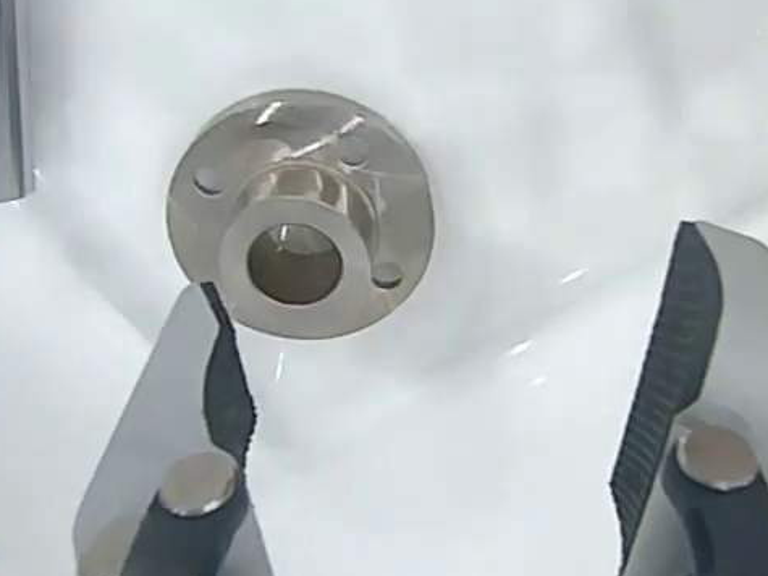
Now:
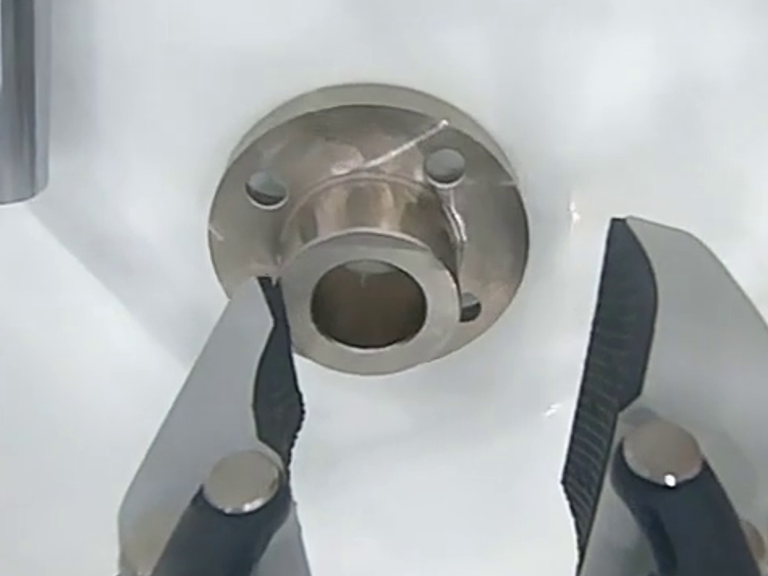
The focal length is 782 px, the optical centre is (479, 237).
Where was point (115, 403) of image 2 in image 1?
[102, 383]
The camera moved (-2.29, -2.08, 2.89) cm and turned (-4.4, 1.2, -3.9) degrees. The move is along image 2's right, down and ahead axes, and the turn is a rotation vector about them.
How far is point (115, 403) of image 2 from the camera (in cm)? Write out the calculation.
Same point in image 1: (102, 383)
Lens distortion: small
With the camera's turn undone = (102, 383) rotated by (4.4, -1.2, 3.9) degrees = (78, 296)
Disparity in y = 296 - 403 = -107 px
Pixels from centre = 296 - 237 = 59 px
Depth = (focal length · move down - pixels from centre · move ahead) / disparity = (782 · (-2.08) - 59 · 2.89) / (-107) = (-1626.56 - 170.51) / (-107) = -1797.07 / (-107) = 16.8 cm
